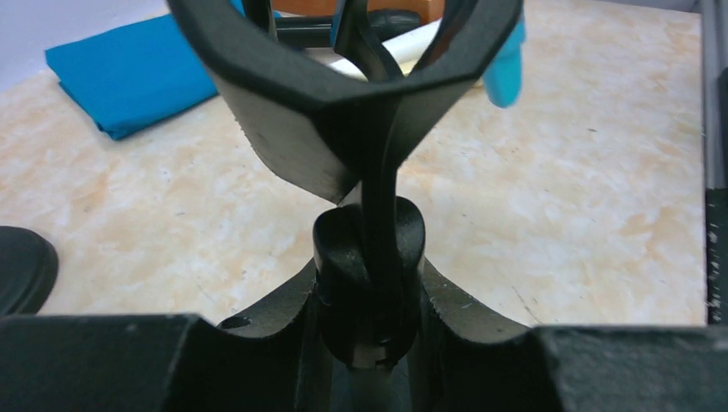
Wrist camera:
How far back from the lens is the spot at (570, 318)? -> I'd estimate 226 mm.
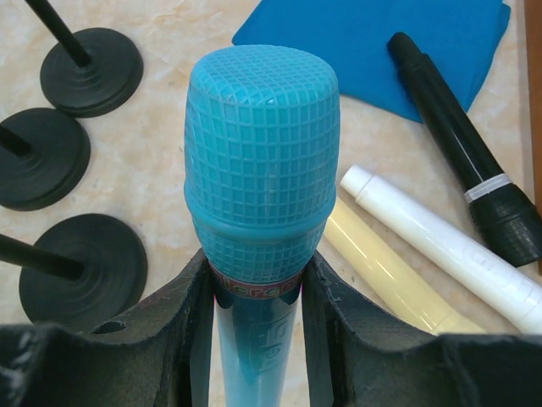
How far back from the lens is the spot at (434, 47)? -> I'd estimate 360 mm.
